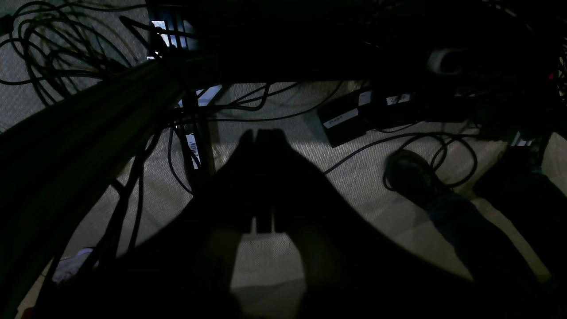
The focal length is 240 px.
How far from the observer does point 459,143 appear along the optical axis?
2.339 feet

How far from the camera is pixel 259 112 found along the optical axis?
2.174 feet

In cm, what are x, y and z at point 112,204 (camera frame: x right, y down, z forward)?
(-53.1, 14.0, 75.6)

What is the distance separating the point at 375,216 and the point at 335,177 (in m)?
0.226

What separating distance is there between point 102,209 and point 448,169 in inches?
42.97

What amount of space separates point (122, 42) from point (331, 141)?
1.821ft

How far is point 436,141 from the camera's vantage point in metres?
0.709

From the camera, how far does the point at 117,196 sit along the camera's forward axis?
74.1 cm

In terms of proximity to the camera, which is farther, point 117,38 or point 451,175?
point 451,175

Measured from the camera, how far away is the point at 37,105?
604 mm

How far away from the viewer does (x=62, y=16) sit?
519 mm

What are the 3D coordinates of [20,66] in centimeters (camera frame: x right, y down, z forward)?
(-62.0, -22.2, 56.2)

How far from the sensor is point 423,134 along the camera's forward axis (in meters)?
0.695

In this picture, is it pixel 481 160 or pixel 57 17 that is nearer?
pixel 57 17

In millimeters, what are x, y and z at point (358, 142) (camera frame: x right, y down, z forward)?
(221, -49, 708)

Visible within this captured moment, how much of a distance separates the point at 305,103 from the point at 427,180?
0.408m

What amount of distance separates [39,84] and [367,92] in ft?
2.607

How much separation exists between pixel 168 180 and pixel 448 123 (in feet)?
2.752

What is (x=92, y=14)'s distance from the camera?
1.713 ft

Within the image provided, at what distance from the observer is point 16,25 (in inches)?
20.65

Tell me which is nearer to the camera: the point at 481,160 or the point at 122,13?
the point at 122,13
